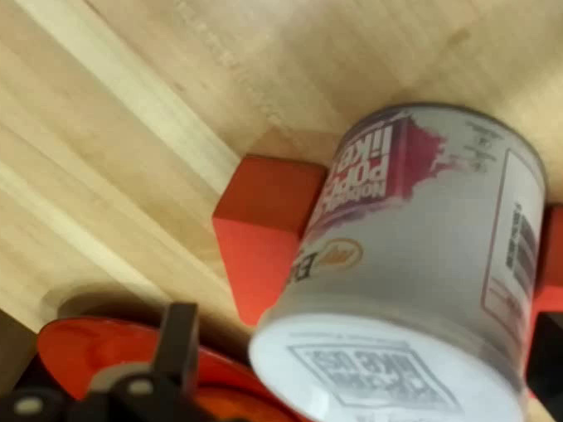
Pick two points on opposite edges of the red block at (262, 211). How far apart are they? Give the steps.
Actual span ~ 6.4 cm
Edge pixels: (232, 293), (282, 160)
Apparent span = sqrt((282 - 232)**2 + (293 - 160)**2) = 142 px
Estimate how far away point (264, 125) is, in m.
0.244
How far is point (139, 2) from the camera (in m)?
0.218
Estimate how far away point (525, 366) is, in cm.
16.3
